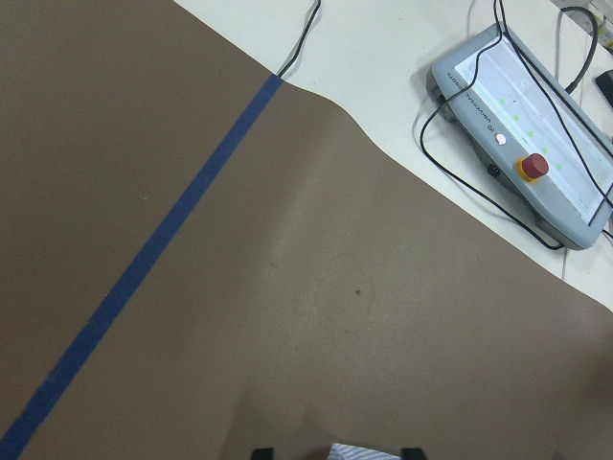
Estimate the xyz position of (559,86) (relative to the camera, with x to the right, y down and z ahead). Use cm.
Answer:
(35.9, -20.7, 63.1)

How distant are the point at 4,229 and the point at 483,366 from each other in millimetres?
300

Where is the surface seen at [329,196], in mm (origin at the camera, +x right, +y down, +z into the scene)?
(16, -24, 305)

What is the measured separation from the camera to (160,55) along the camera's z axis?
0.289 m

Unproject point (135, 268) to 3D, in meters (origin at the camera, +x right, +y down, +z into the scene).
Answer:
(-0.090, 0.019, 0.234)

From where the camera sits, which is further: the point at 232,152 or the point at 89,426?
the point at 232,152

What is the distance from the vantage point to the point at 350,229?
30.3cm

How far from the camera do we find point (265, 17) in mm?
496

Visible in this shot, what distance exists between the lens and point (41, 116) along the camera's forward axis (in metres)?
0.242

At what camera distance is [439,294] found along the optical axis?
1.034 ft

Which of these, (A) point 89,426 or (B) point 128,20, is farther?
(B) point 128,20

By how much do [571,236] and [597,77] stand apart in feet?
1.320

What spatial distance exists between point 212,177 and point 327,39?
0.326 m

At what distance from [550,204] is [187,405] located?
1.585 feet

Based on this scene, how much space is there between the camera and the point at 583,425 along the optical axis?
32.8 cm

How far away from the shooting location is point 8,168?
0.226m

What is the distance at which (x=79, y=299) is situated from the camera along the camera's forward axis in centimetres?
21.8

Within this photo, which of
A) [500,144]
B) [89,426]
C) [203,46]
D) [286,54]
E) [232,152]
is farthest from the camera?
[500,144]

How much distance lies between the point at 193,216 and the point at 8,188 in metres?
0.092

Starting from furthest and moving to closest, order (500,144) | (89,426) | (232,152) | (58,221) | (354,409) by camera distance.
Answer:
(500,144) → (232,152) → (354,409) → (58,221) → (89,426)

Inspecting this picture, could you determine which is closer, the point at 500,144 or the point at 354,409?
the point at 354,409

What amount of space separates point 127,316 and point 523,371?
27.2 cm

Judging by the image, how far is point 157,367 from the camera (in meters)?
0.221
